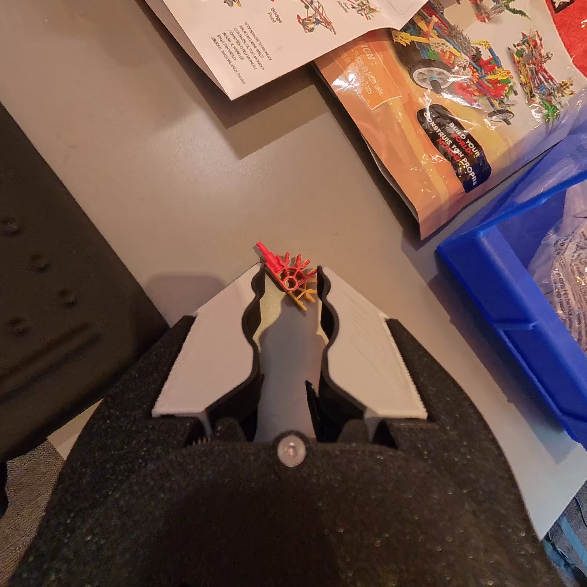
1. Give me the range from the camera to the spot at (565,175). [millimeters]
roughly 131 mm
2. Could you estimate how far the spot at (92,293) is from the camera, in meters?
roughly 0.125 m
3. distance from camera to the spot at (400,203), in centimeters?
roughly 18.4 cm
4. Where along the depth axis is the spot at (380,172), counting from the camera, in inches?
roughly 7.2 in
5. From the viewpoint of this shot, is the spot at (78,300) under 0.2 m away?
yep
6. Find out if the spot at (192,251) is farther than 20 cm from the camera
nope
